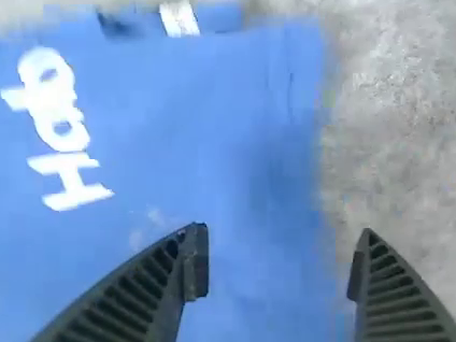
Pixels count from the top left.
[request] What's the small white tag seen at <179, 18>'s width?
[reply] About 1.2 centimeters, judging by the image.
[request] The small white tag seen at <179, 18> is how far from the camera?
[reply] It's 17.7 centimeters away.
